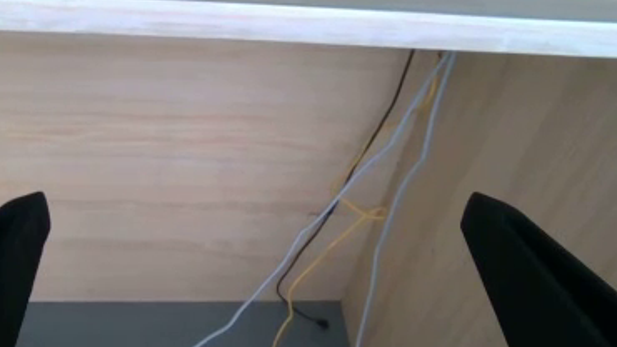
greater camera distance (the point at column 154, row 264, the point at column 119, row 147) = The point at column 154, row 264.
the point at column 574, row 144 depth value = 64.1 centimetres.
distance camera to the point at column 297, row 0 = 24.5 centimetres.
